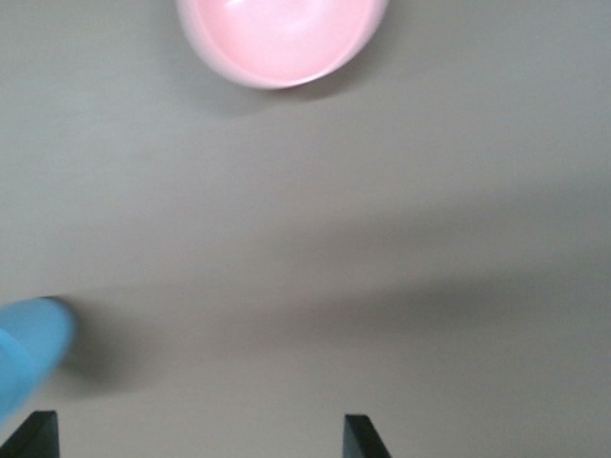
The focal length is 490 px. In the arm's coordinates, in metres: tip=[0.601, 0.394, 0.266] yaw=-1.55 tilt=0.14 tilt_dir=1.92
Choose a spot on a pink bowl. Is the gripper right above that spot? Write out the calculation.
Pink bowl: pixel (274, 16)
Where the gripper would land: (261, 269)
Error right in the image ≈ 0.011 m
Error up in the image ≈ 0.204 m
Image right, in the arm's axes = (cos(yaw), sin(yaw)) = (cos(-1.55), sin(-1.55)) = (0.021, -1.000)
Image up, in the arm's axes = (-sin(yaw), cos(yaw)) = (1.000, 0.021)
Move = error right · image right + error up · image up = 0.011 · (0.021, -1.000) + 0.204 · (1.000, 0.021) = (0.204, -0.007) m
New position = tip + move = (0.601, 0.394) + (0.204, -0.007) = (0.805, 0.387) m
Length of the move = √(0.204² + (-0.007)²) = 0.204 m
Lined up (within 0.02 m)? 0.204 ≥ 0.02, so no
